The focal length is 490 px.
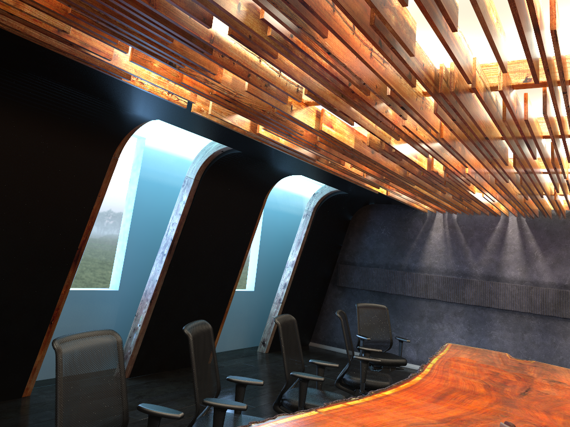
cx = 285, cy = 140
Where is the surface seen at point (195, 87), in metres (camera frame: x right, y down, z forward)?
(-0.67, -0.39, 3.62)

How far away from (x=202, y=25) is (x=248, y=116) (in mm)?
1503

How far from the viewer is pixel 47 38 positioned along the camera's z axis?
10.1 ft

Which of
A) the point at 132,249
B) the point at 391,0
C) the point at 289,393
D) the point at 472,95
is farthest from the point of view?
the point at 132,249

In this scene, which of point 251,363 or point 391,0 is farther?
point 251,363

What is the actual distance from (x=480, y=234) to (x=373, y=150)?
4.90 m

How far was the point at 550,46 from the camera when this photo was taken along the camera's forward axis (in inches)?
110

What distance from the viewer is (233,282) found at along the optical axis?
7732 mm

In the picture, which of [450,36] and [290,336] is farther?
[290,336]

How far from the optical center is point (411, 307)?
31.0ft

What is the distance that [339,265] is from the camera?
411 inches

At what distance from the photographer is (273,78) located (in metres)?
3.37

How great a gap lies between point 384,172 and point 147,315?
3.62 meters

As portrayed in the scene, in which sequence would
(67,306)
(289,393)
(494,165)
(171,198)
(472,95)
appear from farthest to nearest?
(171,198)
(67,306)
(494,165)
(289,393)
(472,95)

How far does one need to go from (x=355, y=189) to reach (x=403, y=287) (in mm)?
2597

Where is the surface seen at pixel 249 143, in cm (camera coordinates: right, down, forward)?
(-43, 4, 584)

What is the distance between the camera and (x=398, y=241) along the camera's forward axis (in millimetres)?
9904

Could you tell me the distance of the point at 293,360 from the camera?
455 centimetres

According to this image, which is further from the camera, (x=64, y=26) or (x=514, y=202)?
(x=514, y=202)

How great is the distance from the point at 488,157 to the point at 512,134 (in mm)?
918

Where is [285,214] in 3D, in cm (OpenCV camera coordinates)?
(1, 161, 1063)

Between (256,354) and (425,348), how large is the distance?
3163 millimetres

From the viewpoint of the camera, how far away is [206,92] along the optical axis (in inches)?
147
